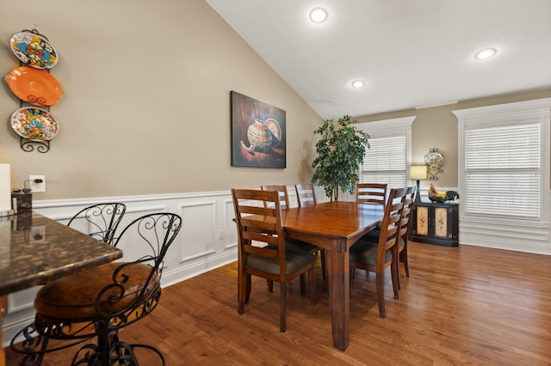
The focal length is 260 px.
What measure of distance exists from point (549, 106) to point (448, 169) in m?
1.41

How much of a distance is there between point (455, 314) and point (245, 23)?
3.65 metres

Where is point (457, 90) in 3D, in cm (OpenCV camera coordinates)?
(267, -136, 386)

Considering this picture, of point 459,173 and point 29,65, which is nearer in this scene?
point 29,65

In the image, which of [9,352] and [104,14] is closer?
[9,352]

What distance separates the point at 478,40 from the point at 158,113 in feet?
11.4

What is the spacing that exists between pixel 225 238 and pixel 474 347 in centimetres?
251

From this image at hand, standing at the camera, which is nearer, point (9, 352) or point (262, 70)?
point (9, 352)

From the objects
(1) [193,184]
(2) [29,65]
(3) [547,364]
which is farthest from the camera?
(1) [193,184]

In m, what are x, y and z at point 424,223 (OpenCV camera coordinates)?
(2.34, 0.64, 4.14)

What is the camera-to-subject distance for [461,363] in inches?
59.5

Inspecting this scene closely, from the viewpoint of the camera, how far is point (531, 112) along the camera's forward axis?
12.0ft

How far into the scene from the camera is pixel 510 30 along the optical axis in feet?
8.79

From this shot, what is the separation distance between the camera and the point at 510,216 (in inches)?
150

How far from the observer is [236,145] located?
338 cm

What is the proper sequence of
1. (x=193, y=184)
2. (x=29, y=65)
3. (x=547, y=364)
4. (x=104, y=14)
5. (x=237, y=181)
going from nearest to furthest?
(x=547, y=364) < (x=29, y=65) < (x=104, y=14) < (x=193, y=184) < (x=237, y=181)

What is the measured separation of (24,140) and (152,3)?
1698 mm

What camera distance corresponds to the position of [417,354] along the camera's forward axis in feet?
5.20

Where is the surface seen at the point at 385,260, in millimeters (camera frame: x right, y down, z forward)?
(859, 610, 2057)

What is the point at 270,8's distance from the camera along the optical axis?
2.88m

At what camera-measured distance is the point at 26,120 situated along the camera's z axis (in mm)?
1806

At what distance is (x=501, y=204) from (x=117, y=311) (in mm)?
4878

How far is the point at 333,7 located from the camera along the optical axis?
2.73 metres
